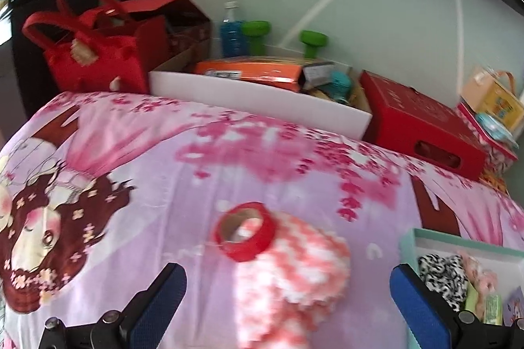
**Question:** Check whether the red tape roll located at column 242, row 250 measures more than 70 millimeters from side to side.
[A] Yes
[B] No
**Answer:** B

**Question:** Would you say the red tape roll located at column 242, row 250 or the pink-purple cartoon bedspread located at column 109, row 188 is farther from the camera?
[A] the pink-purple cartoon bedspread
[B] the red tape roll
**Answer:** A

